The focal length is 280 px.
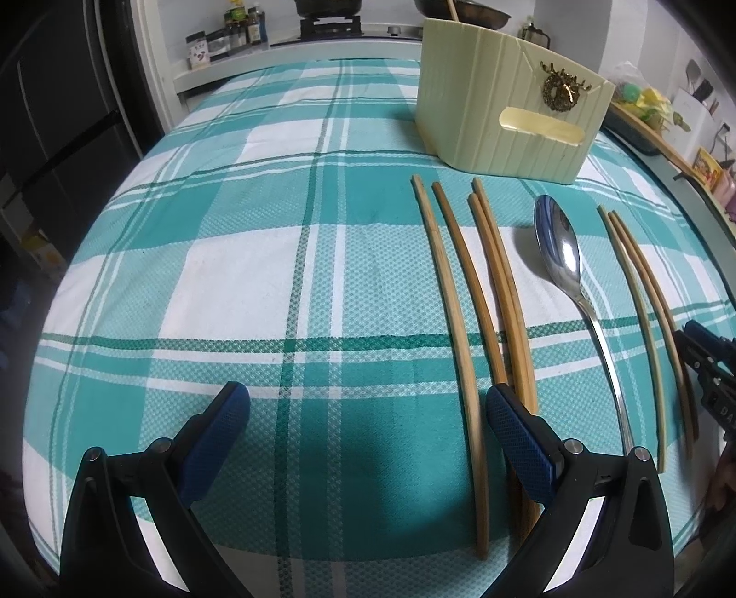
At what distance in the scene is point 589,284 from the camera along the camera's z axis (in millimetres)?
148

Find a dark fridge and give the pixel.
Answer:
[54, 138]

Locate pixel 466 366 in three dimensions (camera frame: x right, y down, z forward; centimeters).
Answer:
(4.4, 2.7, 11.7)

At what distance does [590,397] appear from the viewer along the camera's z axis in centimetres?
10.8

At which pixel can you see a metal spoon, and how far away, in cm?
(559,255), 13.5 cm

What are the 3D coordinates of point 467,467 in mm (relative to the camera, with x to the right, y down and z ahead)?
(42, 67, 98)

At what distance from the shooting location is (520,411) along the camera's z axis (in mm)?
85

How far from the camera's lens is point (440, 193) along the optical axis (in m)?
0.186

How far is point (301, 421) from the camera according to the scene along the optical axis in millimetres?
109

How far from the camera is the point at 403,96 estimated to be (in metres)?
0.317

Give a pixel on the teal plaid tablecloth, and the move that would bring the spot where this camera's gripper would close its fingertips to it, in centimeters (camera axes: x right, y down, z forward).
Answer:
(230, 276), offset (-7.7, -5.1, 1.9)

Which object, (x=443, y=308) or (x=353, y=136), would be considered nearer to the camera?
(x=443, y=308)

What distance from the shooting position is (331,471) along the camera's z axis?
0.098 metres

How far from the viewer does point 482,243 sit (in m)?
0.164

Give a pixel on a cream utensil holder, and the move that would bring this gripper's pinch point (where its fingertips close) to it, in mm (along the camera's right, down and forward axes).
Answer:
[506,119], offset (106, -173, 29)

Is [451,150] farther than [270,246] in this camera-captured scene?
Yes

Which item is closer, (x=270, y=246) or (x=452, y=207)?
(x=270, y=246)

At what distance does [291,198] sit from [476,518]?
21.4 centimetres

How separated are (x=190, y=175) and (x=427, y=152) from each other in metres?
0.224

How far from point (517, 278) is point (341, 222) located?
0.364 feet

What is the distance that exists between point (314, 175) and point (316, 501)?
20.8 cm
